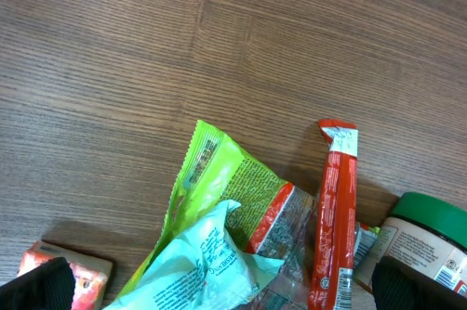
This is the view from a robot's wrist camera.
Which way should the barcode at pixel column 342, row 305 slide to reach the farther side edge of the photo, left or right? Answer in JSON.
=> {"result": "left"}
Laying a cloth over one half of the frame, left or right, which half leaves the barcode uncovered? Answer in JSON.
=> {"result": "left"}
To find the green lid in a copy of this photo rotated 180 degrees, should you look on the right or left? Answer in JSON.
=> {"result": "left"}
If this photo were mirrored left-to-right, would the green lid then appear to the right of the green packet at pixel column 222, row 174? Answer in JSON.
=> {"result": "no"}
